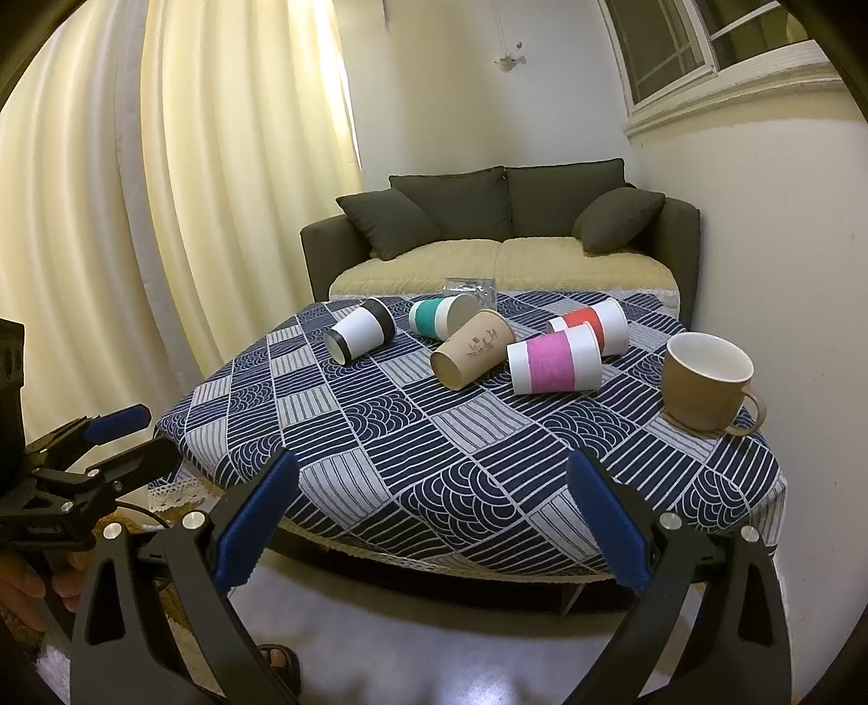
(1) Hey, how wide's the brown cup @ x=474, y=348 in mm?
Solution: 58
(2) depth from camera for the brown cup @ x=474, y=348
[mm]
Solution: 364
(3) How long is the brown cup @ x=474, y=348 in mm?
Solution: 104
(4) Estimate how far from the lens the blue patterned cloth is. [mm]
Solution: 268
